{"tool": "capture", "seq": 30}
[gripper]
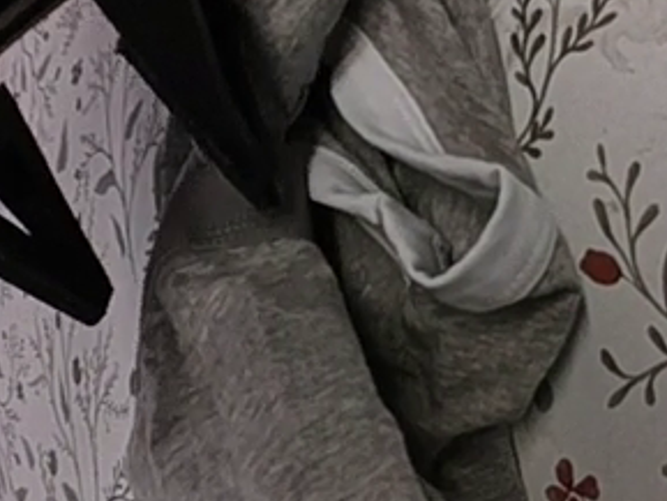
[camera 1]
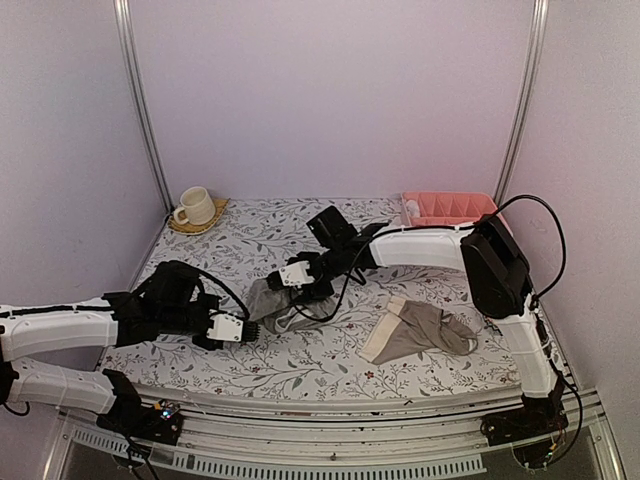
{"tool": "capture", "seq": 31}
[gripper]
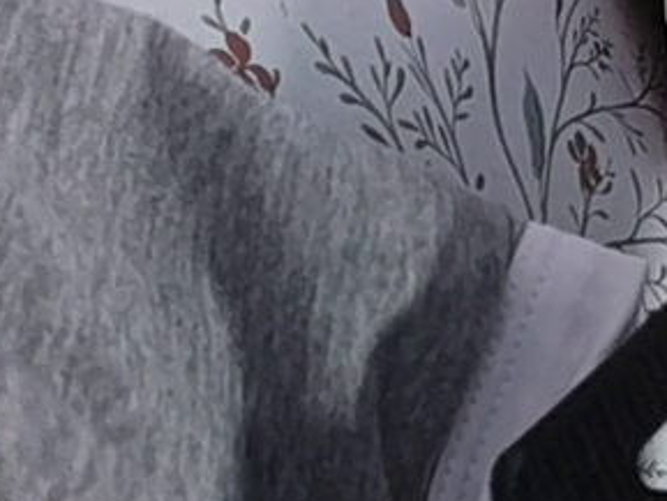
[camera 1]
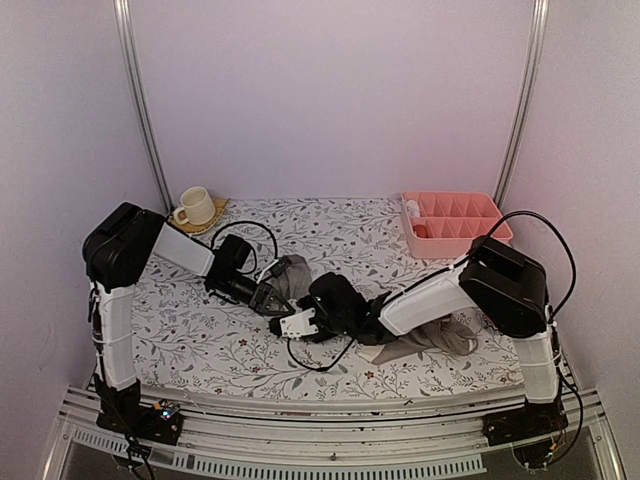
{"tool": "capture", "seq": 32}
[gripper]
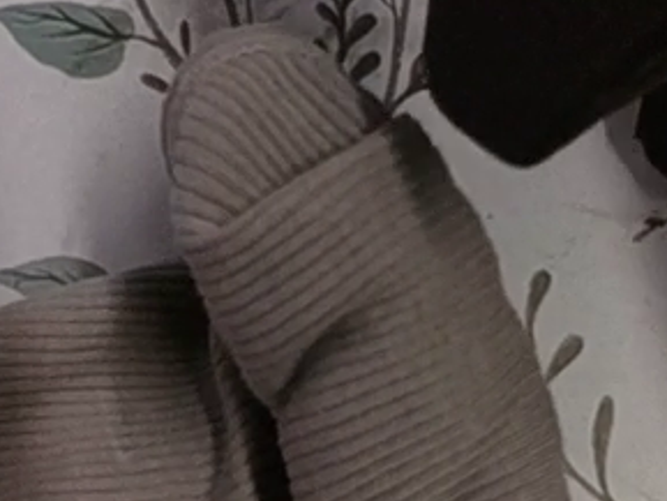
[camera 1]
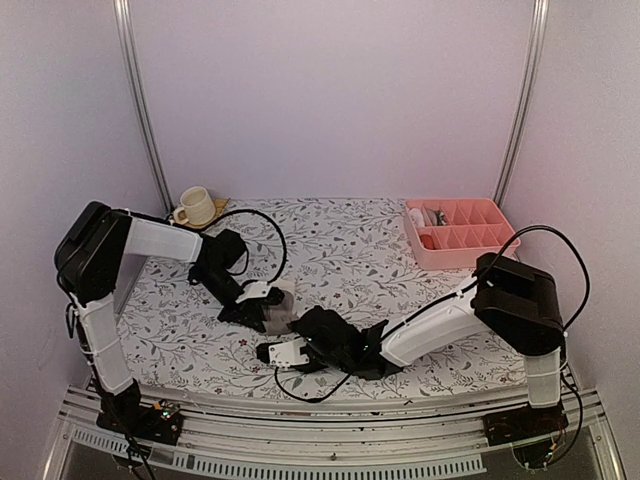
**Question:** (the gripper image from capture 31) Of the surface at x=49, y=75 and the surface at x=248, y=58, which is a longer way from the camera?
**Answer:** surface at x=248, y=58

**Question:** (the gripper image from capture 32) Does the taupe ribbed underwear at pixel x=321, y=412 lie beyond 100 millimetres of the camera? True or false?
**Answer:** False

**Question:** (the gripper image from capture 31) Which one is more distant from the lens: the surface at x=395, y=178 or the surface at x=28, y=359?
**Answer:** surface at x=395, y=178

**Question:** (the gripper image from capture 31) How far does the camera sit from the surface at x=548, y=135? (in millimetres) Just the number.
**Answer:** 179

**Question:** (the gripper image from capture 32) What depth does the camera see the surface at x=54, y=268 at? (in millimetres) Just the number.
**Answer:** 121

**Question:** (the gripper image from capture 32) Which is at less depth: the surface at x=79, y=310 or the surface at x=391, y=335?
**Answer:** surface at x=391, y=335

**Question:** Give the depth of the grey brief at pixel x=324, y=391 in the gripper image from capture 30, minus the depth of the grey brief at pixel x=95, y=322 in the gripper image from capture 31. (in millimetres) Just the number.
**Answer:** 53

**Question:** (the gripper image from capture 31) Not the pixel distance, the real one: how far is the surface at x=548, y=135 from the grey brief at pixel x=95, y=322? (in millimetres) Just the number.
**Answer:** 123

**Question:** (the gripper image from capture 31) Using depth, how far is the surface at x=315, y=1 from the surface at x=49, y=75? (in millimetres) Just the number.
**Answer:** 58

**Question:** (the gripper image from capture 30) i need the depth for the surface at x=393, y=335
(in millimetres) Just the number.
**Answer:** 178

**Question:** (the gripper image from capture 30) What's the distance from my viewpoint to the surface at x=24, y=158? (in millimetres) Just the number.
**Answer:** 211

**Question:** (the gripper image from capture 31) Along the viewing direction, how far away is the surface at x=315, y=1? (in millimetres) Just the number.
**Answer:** 137

